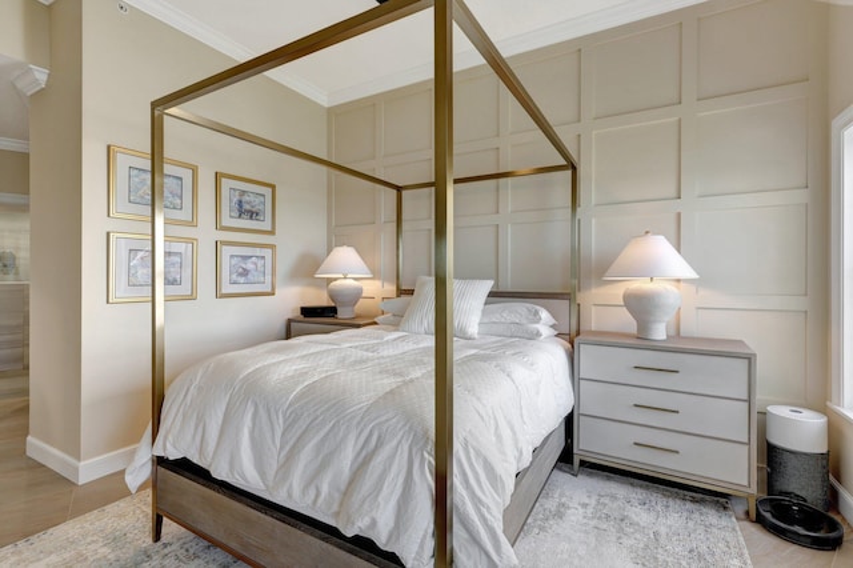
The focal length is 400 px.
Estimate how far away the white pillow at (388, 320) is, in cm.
302.5
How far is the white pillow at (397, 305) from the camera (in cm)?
306.6
